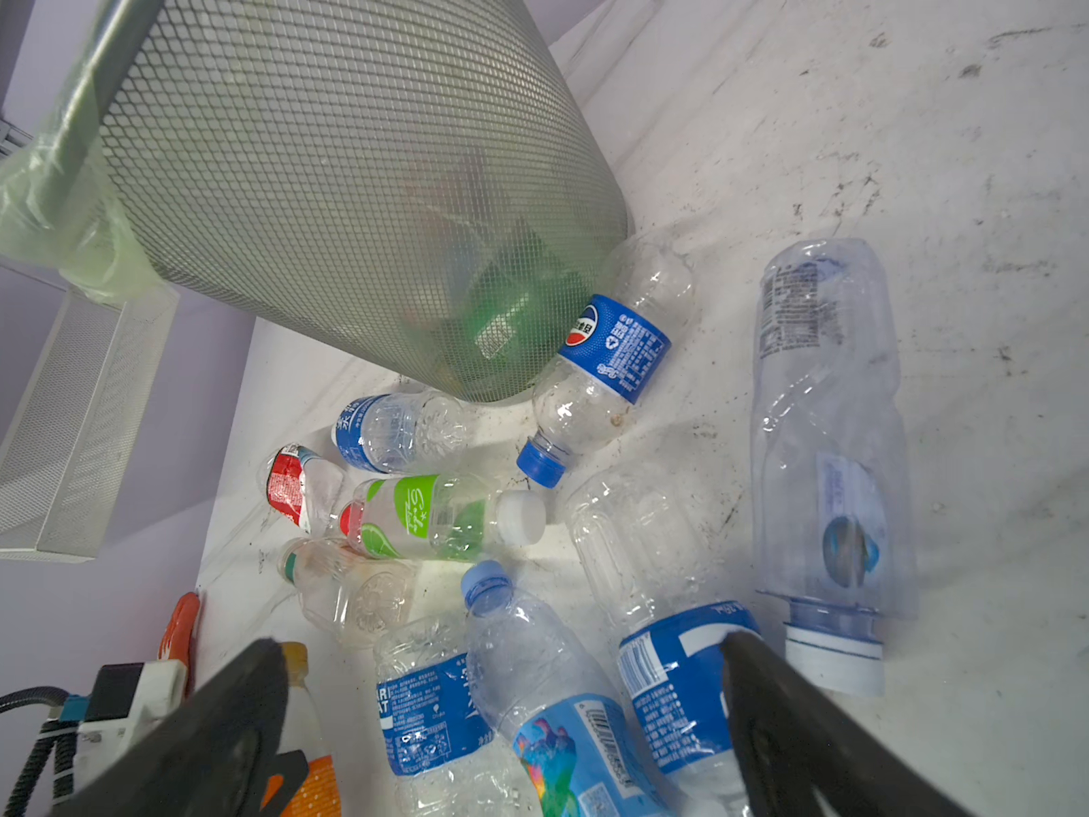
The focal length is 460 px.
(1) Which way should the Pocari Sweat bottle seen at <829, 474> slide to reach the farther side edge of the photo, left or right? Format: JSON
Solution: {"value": "left"}
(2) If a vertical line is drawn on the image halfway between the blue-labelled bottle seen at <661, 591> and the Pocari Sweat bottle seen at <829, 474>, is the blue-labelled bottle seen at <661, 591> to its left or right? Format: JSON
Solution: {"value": "left"}
